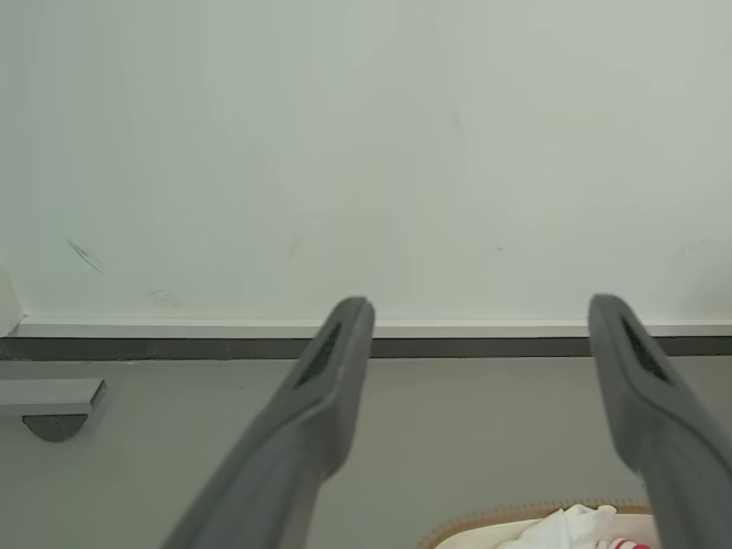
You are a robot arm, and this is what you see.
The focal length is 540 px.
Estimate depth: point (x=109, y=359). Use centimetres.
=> I'd say 85.8 centimetres.
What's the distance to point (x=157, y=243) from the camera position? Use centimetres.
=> Around 76.3 centimetres.
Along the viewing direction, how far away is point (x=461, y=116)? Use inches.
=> 25.4 inches, roughly.
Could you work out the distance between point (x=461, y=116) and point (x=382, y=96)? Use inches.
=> Roughly 3.8 inches.
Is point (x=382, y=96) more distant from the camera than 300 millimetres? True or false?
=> true
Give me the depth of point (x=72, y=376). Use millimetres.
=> It's about 834 millimetres away.
